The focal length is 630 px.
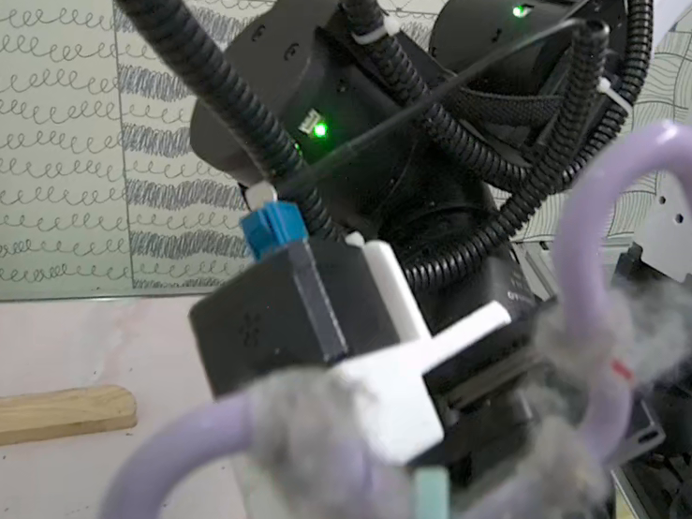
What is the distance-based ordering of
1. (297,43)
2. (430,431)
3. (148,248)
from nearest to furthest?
(430,431) → (297,43) → (148,248)

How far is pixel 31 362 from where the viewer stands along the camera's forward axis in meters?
0.578

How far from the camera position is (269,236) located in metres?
0.153

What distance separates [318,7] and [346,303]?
0.368 feet

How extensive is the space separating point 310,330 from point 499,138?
13.4cm

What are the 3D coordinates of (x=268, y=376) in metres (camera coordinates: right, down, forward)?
(-0.013, 0.020, 0.131)

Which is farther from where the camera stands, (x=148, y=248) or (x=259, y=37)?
(x=148, y=248)

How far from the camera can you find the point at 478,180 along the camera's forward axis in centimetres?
22.9

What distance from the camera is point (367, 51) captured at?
0.643 feet

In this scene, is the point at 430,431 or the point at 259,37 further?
the point at 259,37

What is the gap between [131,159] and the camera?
676mm

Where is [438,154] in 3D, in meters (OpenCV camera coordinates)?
(0.034, -0.036, 0.221)

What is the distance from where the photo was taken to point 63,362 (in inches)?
22.78

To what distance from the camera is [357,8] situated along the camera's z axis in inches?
7.44

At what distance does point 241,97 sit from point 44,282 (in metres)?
0.649

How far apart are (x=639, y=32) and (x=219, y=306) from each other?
0.195 m

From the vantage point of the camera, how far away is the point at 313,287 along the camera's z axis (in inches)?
5.11

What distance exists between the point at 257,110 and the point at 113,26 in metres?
0.527

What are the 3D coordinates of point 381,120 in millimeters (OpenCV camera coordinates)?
(12, -43, 205)

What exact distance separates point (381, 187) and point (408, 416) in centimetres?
10.0

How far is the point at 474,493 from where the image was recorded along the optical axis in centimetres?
9.1

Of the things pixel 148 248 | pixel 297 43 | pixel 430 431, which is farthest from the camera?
pixel 148 248
